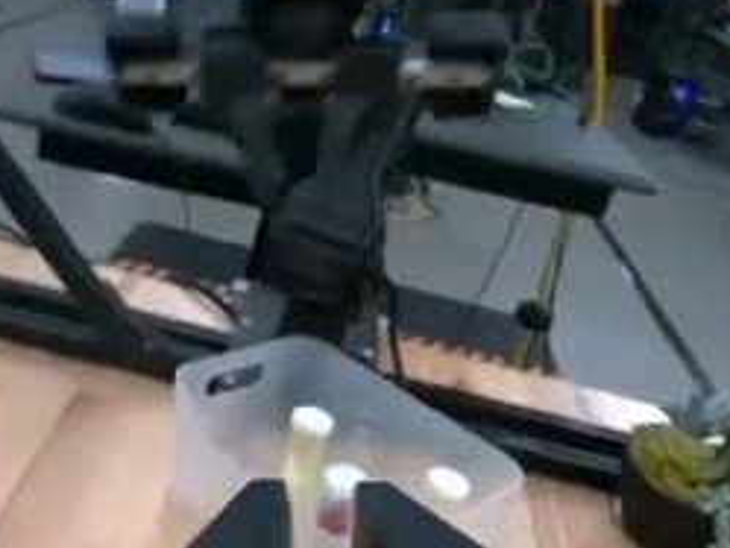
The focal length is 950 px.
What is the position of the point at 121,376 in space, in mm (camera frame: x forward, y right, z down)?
(722, -190, 80)

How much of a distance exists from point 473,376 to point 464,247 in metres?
2.430

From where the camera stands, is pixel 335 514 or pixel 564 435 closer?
pixel 335 514

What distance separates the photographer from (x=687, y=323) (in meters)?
3.579

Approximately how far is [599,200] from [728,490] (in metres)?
0.553

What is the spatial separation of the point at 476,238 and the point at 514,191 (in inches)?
87.18

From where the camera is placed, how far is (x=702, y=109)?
5.278 metres

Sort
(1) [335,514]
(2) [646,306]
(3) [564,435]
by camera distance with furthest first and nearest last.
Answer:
(2) [646,306]
(3) [564,435]
(1) [335,514]

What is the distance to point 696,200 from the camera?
5334 millimetres

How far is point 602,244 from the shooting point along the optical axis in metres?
4.150

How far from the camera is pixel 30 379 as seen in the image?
68.2 cm

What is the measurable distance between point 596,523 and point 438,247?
100.09 inches

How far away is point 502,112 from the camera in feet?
4.309

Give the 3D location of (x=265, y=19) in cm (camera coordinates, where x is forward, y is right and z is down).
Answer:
(45.2, -4.8, -11.8)

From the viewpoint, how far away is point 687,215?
504.2 cm

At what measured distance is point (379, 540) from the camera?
90mm

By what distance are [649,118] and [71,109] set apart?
15.316 ft

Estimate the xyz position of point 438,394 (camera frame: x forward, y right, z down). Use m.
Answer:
(0.800, 0.058, 0.101)

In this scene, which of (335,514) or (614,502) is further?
(614,502)

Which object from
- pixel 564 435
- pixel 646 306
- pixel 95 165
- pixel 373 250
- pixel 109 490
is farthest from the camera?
pixel 646 306

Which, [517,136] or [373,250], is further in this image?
[517,136]

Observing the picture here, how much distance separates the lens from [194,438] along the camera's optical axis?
0.567 m
